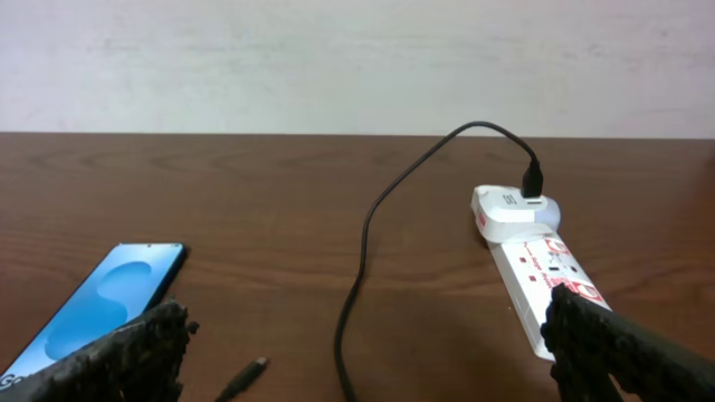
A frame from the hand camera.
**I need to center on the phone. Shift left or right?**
left

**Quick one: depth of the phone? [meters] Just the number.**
0.310

